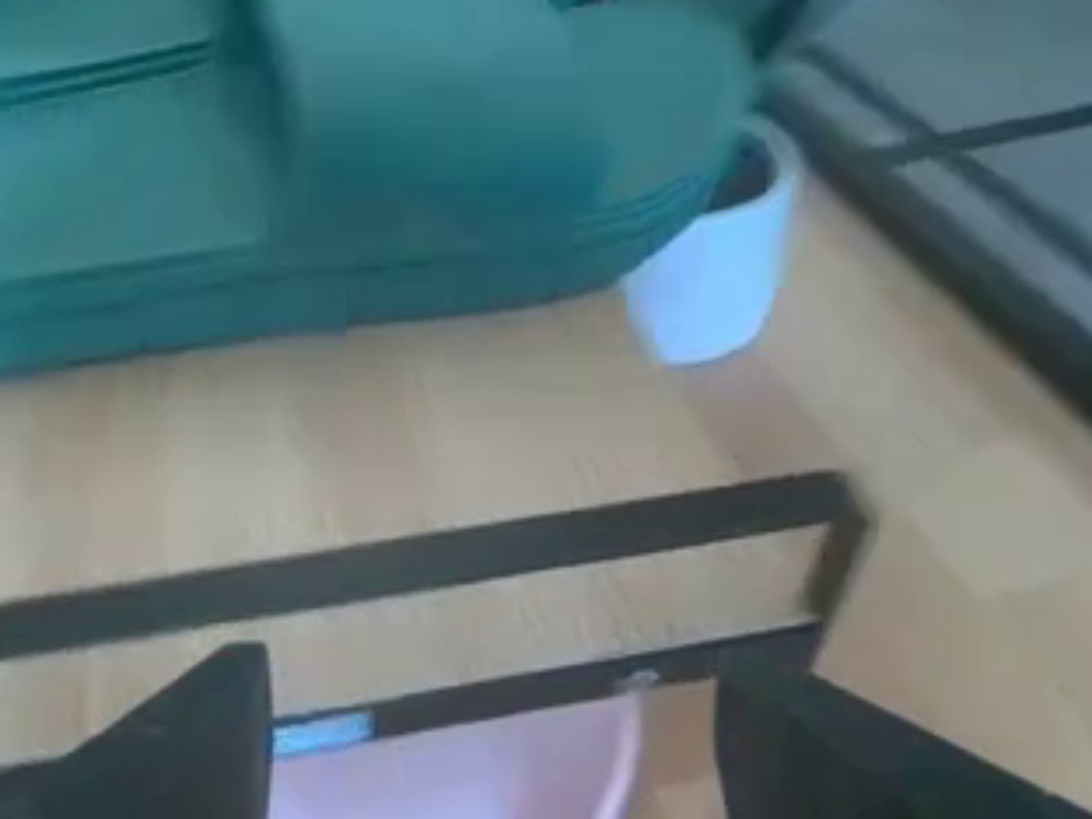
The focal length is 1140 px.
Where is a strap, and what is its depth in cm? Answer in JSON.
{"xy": [397, 47], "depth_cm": 25.4}
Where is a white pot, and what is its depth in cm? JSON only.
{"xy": [701, 285], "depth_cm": 45.7}
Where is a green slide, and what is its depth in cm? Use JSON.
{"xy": [439, 145], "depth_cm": 24.9}
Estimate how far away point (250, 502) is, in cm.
24.2
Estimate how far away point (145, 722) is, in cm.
8.9
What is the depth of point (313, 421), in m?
0.258
